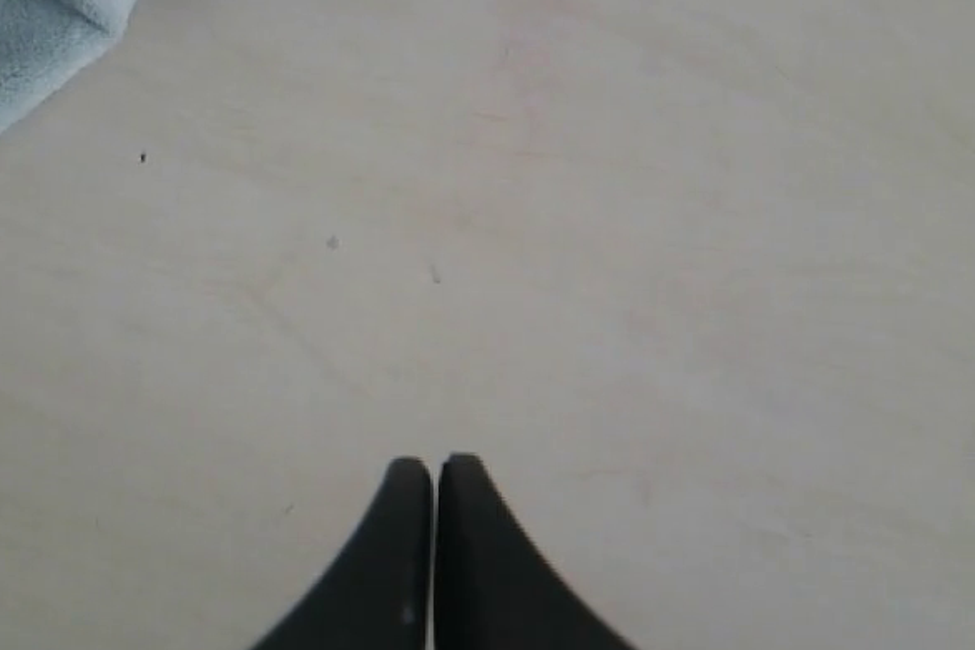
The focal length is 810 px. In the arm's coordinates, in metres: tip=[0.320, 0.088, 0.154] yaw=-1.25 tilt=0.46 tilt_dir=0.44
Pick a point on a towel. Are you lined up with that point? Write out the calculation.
Towel: at (14, 9)
Going straight down, the gripper lands at: (456, 437)
Error right in the image ~ -0.163 m
Error up in the image ~ 0.151 m
Image right, in the arm's axes = (cos(yaw), sin(yaw)) = (cos(-1.25), sin(-1.25)) = (0.315, -0.949)
Image up, in the arm's axes = (-sin(yaw), cos(yaw)) = (0.949, 0.315)
Move = error right * image right + error up * image up = -0.163 * (0.315, -0.949) + 0.151 * (0.949, 0.315) = (0.092, 0.202) m
Target = tip + move = (0.320, 0.088) + (0.092, 0.202) = (0.412, 0.290) m
Length of the move = sqrt(0.092**2 + 0.202**2) = 0.222 m
Lined up (within 0.02 m)? 0.222 >= 0.02, so no
